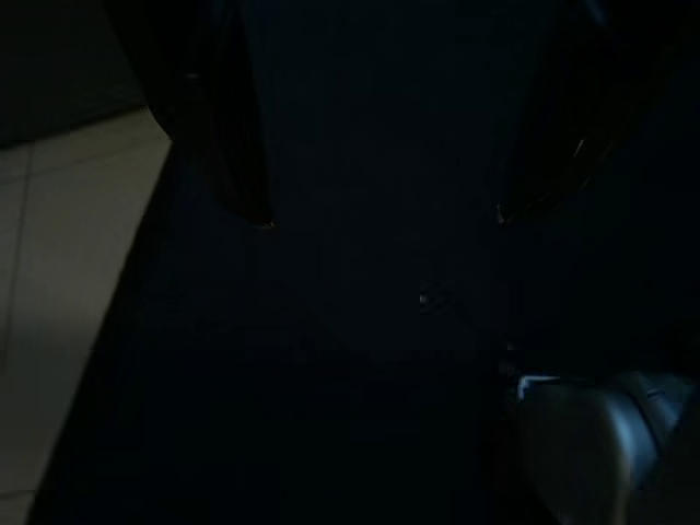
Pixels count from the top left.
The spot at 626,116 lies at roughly 2.7 inches from the camera.
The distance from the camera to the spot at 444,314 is 18.3 inches.
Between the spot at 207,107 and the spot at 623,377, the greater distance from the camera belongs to the spot at 623,377.
